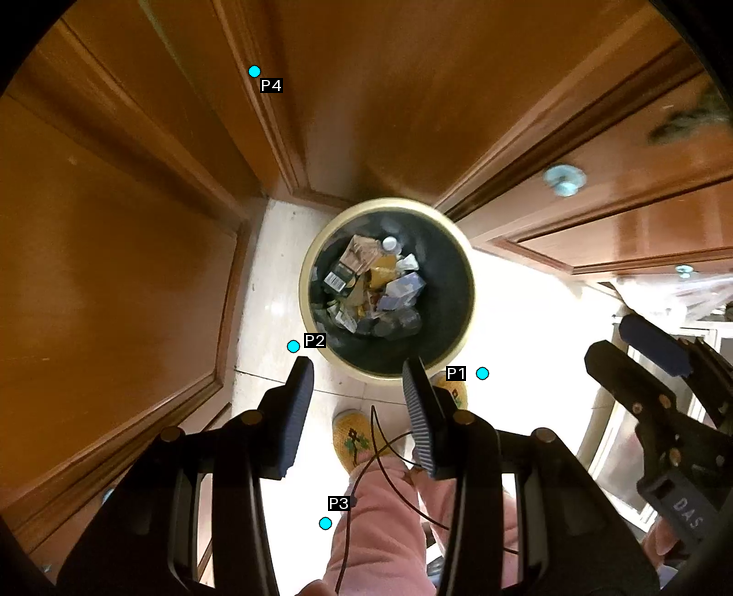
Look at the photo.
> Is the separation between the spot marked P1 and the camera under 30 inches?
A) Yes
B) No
A) Yes
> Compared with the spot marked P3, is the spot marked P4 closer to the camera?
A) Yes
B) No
A) Yes
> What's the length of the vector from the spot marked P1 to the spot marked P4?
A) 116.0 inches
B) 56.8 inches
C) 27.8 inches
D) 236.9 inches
C) 27.8 inches
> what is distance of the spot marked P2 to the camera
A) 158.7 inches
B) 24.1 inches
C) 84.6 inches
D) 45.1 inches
B) 24.1 inches
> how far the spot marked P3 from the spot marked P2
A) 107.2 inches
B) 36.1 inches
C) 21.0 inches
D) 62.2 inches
C) 21.0 inches
